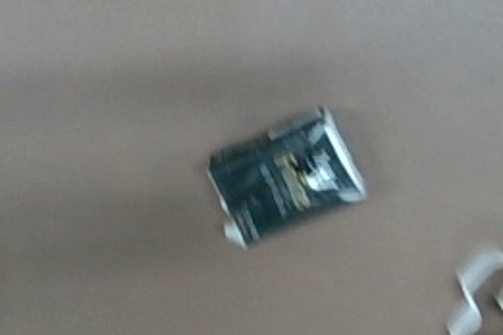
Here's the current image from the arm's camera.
To pick up the black wrapper at (286, 180), how wide is it across (cm)?
Answer:
From the image, the width of the black wrapper at (286, 180) is estimated at 5.3 centimeters.
Give me a length estimate for the black wrapper at (286, 180). In cm, please.
Answer:
The maximum extent of the black wrapper at (286, 180) is roughly 7.6 centimeters.
what is distance of the black wrapper at (286, 180) to the camera
In cm, please.
Answer:
Measured from the camera, the black wrapper at (286, 180) is 41.3 centimeters away.
